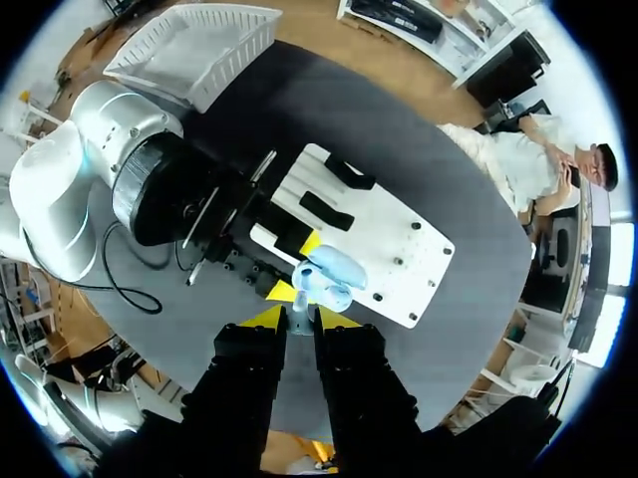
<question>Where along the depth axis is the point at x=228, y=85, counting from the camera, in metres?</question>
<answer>0.28m</answer>
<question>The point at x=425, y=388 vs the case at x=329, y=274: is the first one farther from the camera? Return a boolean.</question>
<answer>true</answer>
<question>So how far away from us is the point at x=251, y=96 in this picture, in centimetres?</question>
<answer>28cm</answer>
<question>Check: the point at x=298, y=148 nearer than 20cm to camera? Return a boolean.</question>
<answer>false</answer>
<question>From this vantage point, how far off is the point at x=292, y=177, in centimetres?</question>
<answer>28cm</answer>
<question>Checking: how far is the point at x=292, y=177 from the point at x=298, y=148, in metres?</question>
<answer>0.05m</answer>
